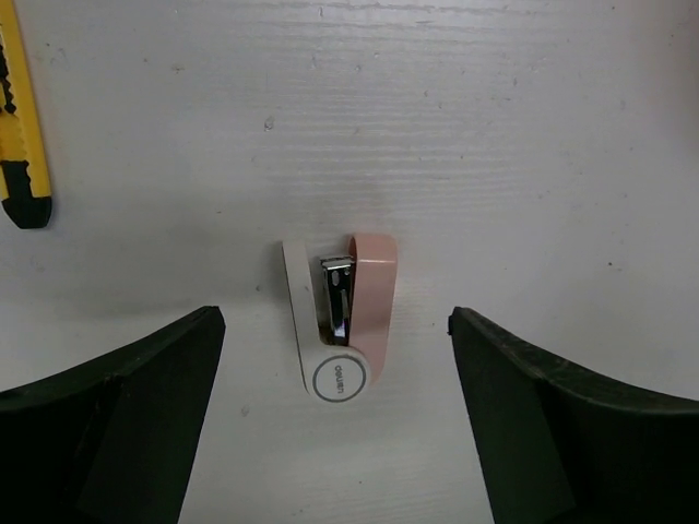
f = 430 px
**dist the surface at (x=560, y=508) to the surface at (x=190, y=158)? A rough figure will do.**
approx. 15 centimetres

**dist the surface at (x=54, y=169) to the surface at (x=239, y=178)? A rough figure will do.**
approx. 6 centimetres

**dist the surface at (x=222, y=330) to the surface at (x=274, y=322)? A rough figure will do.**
approx. 2 centimetres

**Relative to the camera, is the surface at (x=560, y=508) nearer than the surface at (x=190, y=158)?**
yes

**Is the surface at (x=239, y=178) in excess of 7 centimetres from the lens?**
yes

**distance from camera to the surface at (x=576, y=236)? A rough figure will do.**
approx. 19 centimetres

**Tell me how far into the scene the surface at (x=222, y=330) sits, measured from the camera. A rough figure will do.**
approx. 17 centimetres

